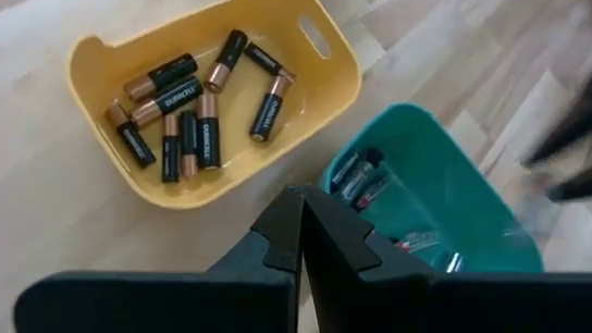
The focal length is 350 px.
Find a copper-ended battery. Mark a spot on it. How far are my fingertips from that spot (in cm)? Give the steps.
Where the fingertips would meet: pixel (305, 202), depth ≈ 11.0 cm
Copper-ended battery: pixel (208, 109), depth ≈ 23.2 cm
Forward = object depth - fingertip depth = 23.2 - 11.0 = 12.2 cm
Right of the fingertips ≈ -5.2 cm
Down from the fingertips ≈ -3.9 cm
Total distance = √(forward² + right² + down²) = √(12.2² + (-5.2)² + (-3.9)²) = 13.8 cm
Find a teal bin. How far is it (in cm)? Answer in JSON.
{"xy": [438, 197], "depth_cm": 26.8}
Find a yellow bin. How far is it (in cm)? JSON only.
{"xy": [275, 10], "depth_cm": 24.7}
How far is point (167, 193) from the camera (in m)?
0.222
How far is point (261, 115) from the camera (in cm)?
24.5
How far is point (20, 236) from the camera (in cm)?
19.2
